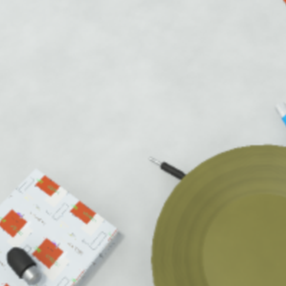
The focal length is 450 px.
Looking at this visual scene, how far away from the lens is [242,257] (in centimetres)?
45.6

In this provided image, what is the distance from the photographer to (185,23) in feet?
2.091

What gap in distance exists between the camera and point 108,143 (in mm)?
554

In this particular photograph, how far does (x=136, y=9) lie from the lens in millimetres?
668

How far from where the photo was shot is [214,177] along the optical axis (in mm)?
491

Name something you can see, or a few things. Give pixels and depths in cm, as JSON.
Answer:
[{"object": "plate", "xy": [273, 253], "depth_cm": 45.3}, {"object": "plug", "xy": [23, 266], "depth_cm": 45.4}]

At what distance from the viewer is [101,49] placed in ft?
2.084

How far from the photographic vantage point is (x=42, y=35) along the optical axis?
66.7 centimetres
